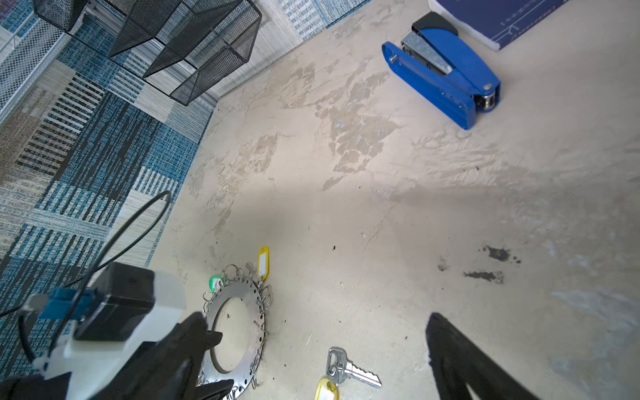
### To look directly at the dark blue notebook, should a person sharing the camera's viewpoint turn right or left?
right

### Which half of the picture would contain the blue stapler, left or right, after a flip that keeps the left and right edges where they are?
right

### If I tell someone standing where the camera is to look right of the yellow tag at (263, 253) to find the dark blue notebook, is that correct advice?
yes

### Which edge should a side-to-side scan start from, left or right, if the yellow tag at (263, 253) is meant to come ahead of the blue stapler?
left

